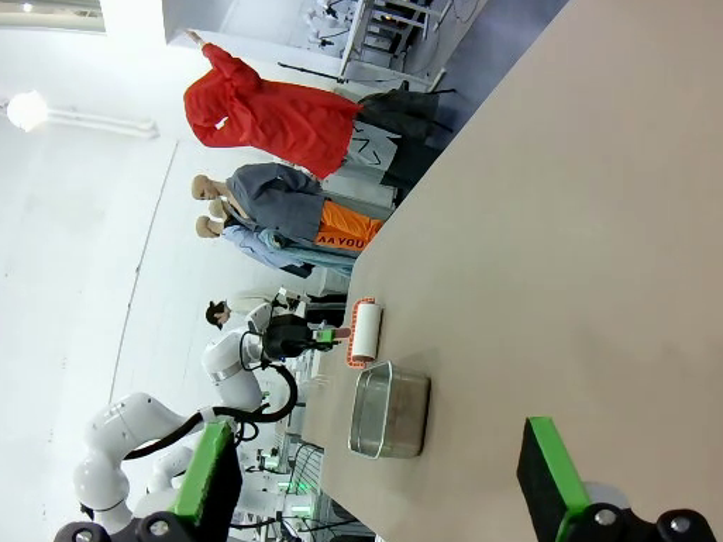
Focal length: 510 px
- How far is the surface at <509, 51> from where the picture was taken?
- 8.5 feet
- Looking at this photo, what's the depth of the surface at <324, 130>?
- 8.3 feet
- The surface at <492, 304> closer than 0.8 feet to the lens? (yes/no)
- no
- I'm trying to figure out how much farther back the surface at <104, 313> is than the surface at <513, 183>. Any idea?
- 11.9 feet
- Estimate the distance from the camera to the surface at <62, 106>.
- 13.7 feet
